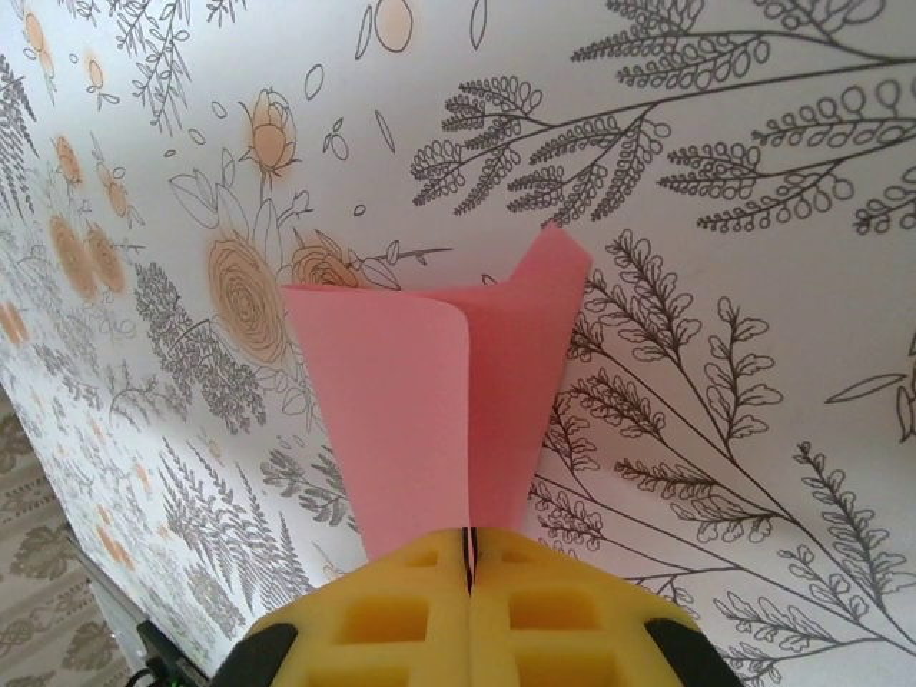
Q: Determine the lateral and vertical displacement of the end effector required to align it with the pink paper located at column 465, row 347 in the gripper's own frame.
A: left: 0.0 in / up: 1.2 in
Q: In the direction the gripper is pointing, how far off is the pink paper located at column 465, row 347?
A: 0.7 in
